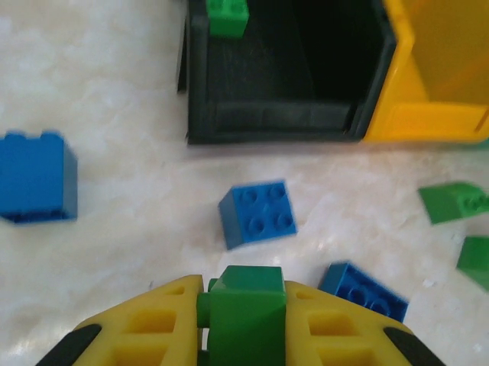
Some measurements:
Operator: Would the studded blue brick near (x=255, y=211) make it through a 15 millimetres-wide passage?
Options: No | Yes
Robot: No
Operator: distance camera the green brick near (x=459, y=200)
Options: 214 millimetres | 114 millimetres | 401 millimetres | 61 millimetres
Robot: 214 millimetres
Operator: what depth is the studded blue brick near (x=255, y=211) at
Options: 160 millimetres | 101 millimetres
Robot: 160 millimetres
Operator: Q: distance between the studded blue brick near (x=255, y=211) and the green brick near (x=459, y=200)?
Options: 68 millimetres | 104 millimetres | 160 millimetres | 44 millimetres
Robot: 160 millimetres
